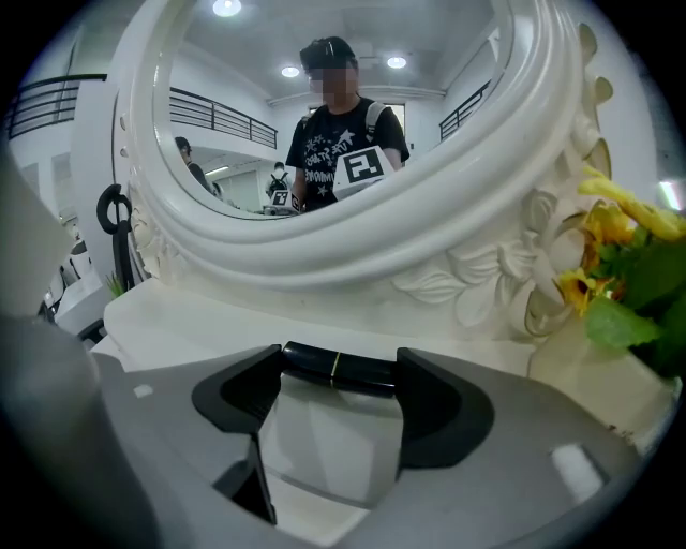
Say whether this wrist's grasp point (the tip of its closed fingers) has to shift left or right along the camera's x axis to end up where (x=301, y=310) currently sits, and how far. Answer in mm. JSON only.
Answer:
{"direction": "left", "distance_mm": 28}

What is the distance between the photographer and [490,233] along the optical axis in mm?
71

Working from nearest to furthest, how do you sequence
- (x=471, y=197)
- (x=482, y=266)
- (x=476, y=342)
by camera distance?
1. (x=471, y=197)
2. (x=482, y=266)
3. (x=476, y=342)

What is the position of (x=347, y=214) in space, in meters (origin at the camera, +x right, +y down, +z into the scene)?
(0.004, -0.029, 0.083)

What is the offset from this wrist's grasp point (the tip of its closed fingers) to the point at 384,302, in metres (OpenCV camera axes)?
(0.039, -0.029, 0.008)

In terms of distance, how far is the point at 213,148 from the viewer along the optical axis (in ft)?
7.55

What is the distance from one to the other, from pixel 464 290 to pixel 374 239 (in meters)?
0.07

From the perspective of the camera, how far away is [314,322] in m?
0.14

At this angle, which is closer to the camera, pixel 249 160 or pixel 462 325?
pixel 462 325

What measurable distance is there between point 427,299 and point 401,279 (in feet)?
0.09

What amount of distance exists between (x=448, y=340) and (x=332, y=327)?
10.0 cm

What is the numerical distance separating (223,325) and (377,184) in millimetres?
189

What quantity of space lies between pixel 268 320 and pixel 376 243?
13.0 centimetres

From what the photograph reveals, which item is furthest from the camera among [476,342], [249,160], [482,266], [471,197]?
[249,160]

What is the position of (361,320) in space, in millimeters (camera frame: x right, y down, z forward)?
(17, 40, 127)

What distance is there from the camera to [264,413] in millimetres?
61

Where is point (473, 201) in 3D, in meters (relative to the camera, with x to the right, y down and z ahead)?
(0.064, -0.034, 0.062)

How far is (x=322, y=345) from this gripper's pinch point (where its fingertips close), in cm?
2.8

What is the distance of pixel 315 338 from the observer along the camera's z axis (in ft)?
0.45

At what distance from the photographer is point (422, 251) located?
0.264ft

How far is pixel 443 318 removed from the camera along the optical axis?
10.9 centimetres

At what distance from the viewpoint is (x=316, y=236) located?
0.09 metres

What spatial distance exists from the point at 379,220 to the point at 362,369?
84 mm

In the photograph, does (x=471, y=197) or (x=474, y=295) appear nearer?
(x=471, y=197)

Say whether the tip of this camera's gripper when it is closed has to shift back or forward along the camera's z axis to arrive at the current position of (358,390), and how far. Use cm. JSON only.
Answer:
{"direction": "back", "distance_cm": 2.6}

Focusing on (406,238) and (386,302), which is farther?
(386,302)

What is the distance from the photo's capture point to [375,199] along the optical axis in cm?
7.7
